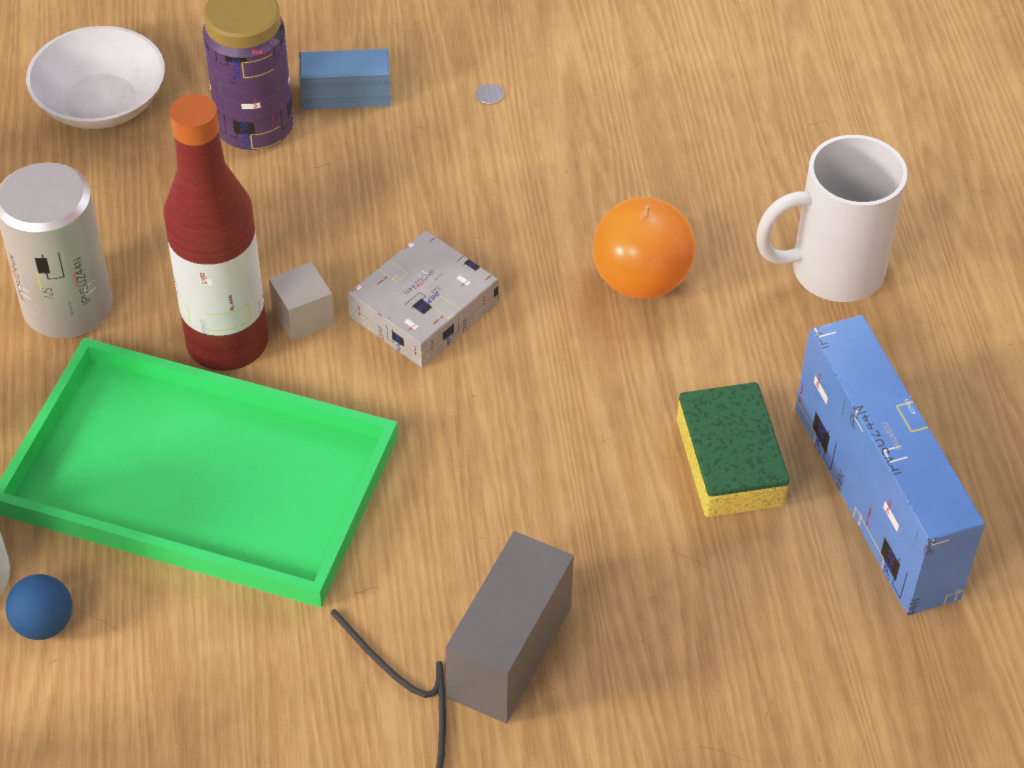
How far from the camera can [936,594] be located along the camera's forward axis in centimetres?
141.6

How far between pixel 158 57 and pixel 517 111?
0.943ft

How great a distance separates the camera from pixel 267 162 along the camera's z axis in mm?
1679

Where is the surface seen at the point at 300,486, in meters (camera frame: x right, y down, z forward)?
(-0.146, 0.071, 1.483)

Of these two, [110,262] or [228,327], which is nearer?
[228,327]

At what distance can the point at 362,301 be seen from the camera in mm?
1555

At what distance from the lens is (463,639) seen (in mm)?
1339

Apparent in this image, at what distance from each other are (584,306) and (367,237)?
176mm

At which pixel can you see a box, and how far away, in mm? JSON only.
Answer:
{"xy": [887, 465], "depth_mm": 1392}

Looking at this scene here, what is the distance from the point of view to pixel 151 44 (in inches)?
67.48

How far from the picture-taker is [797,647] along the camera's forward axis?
1411 mm

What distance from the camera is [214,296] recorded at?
148.5 cm

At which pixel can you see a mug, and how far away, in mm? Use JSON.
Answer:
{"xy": [840, 228], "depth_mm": 1536}

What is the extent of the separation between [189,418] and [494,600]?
0.960 ft

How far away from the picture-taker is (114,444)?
4.935 ft

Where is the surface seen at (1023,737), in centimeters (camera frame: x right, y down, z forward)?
(32.6, 22.5, 137.1)

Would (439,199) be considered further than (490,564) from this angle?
Yes

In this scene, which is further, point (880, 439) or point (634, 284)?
point (634, 284)

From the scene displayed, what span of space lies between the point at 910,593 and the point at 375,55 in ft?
2.020
